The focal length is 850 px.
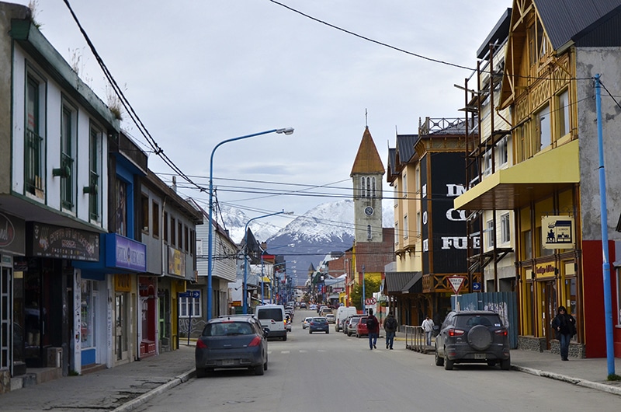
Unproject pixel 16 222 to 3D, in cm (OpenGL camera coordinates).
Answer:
(-576, -33, -1670)

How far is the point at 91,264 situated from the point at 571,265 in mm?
15159

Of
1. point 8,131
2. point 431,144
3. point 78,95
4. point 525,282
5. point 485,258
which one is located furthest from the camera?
point 431,144

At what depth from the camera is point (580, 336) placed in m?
26.5

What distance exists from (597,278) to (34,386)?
17056 mm

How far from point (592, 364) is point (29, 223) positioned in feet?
50.3

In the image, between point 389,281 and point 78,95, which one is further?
point 389,281

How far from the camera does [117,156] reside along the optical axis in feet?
79.7

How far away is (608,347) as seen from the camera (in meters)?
18.7

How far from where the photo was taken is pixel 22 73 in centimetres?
1479

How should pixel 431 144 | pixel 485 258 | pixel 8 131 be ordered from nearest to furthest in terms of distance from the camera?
pixel 8 131 < pixel 485 258 < pixel 431 144

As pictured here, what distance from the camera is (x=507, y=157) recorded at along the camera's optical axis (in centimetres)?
3666

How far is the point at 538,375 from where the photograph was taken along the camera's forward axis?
21.5 metres

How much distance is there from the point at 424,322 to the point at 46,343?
793 inches

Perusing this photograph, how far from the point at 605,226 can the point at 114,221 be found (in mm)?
13490

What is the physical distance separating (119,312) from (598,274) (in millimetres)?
15230

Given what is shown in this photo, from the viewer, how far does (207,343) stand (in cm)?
2248

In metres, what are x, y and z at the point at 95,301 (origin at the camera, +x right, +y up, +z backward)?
(-6.34, -2.80, -25.05)

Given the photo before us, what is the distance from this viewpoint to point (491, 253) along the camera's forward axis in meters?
37.5

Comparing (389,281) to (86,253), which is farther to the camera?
(389,281)

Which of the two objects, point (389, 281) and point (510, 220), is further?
point (389, 281)

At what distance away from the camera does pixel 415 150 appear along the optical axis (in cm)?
5688

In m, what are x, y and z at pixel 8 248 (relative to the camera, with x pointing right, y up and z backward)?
(-5.73, -0.80, -16.12)
